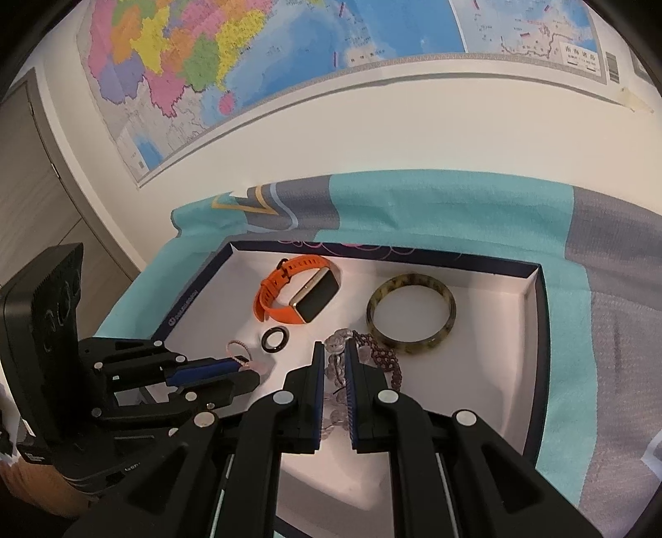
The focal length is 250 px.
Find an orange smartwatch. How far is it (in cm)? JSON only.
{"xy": [309, 301], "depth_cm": 18.5}
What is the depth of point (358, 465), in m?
0.113
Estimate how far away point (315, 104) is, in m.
0.211
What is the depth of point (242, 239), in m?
0.262
